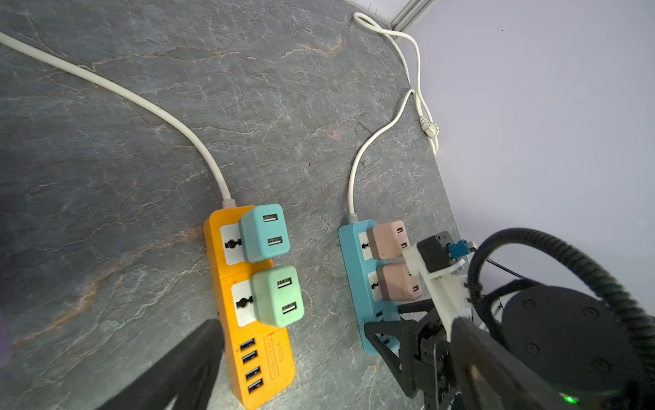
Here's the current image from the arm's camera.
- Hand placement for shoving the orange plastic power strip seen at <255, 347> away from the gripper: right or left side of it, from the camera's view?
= right
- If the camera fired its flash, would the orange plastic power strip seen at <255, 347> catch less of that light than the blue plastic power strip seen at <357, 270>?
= no
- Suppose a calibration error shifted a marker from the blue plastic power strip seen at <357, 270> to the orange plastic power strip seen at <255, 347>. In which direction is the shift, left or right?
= left
